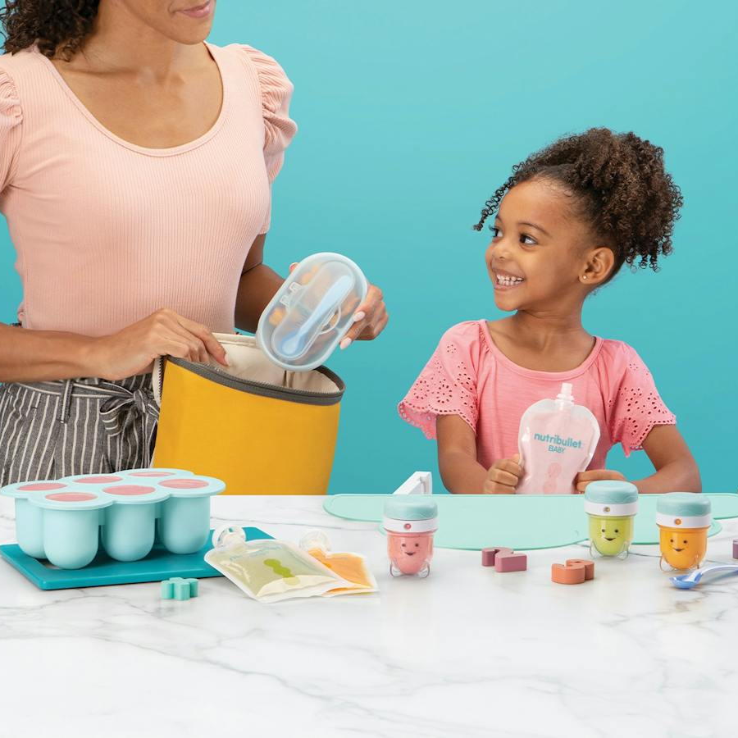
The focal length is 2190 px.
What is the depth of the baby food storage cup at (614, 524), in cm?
236.6
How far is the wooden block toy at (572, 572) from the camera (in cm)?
229.2
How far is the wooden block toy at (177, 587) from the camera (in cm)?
222.3
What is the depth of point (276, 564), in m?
2.266
